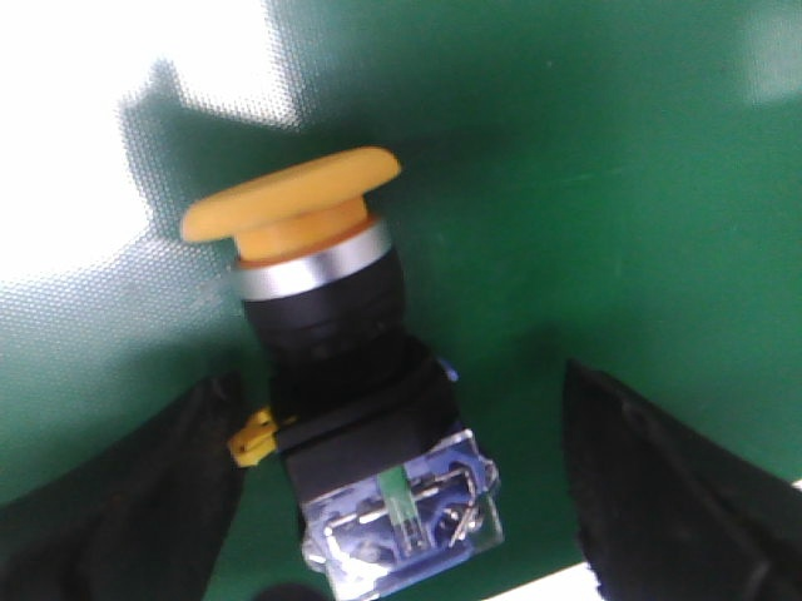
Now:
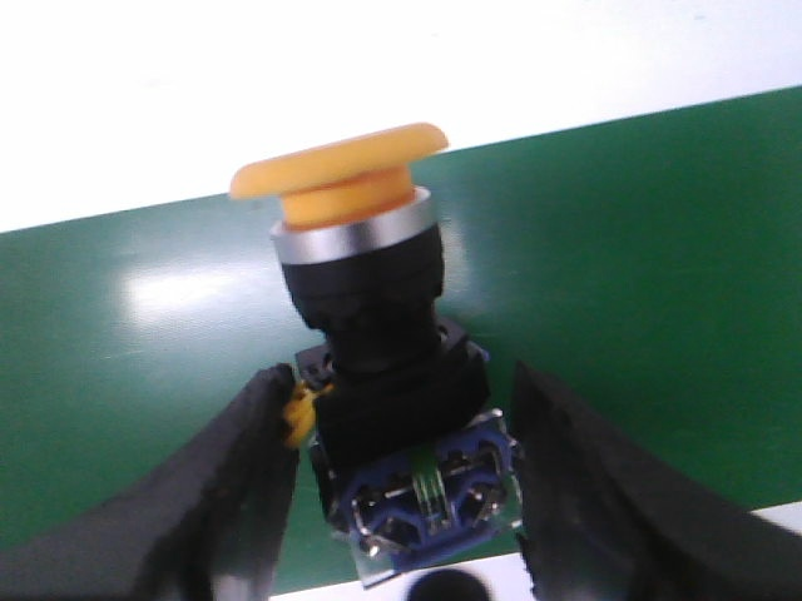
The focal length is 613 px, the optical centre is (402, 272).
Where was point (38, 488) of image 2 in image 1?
out of view
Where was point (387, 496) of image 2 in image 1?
moved
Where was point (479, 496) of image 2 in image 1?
moved
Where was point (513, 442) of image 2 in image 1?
on the gripper
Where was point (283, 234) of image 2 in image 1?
moved
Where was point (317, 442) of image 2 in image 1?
on the gripper
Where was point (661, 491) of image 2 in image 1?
on the gripper
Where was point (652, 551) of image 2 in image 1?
on the gripper
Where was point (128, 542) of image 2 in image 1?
on the gripper
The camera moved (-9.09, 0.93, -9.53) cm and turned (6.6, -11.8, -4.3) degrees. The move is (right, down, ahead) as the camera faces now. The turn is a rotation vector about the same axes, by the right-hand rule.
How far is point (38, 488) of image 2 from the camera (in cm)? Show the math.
Same point in image 1: out of view, so can't triangulate
Depth ≈ 22.8 cm
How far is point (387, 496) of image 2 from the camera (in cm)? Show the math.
Same point in image 1: it moved, so can't triangulate
Depth ≈ 11.7 cm
